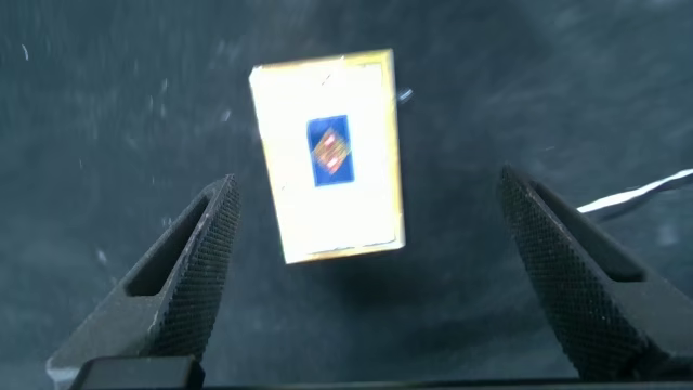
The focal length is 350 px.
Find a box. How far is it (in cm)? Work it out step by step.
Position in the image: (326, 104)
Opposite edges: (320, 59), (345, 255)
Span in the image = √((345 − 320)² + (255 − 59)²) = 198 px
Real span ≈ 9.6 cm
Depth = focal length × real span / span in the image = 350 × 9.6 / 198 = 17.0 cm
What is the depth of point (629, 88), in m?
0.180
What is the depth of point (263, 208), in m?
0.189
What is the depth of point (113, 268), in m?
0.195
